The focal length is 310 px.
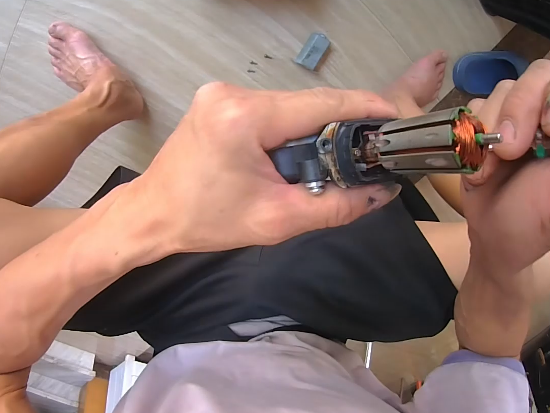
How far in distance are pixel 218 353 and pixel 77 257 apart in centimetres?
21.2

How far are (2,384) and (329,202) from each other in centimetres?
26.8

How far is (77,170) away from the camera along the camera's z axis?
351 millimetres

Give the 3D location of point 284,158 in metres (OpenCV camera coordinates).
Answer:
(0.005, -0.023, 0.150)

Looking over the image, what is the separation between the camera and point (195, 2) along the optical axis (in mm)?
422

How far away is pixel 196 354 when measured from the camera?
0.298 m

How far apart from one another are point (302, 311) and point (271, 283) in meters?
0.053

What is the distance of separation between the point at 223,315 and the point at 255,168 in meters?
0.272

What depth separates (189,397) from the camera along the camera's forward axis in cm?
20.3

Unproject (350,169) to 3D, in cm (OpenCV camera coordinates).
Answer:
(3.4, -1.7, 13.8)

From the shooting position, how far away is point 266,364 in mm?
316

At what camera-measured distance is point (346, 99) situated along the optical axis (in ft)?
0.447

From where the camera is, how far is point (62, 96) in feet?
1.518

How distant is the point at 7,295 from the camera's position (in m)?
0.143

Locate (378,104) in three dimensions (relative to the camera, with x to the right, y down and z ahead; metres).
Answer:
(0.052, -0.051, 0.143)

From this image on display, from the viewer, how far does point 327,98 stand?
0.132 m
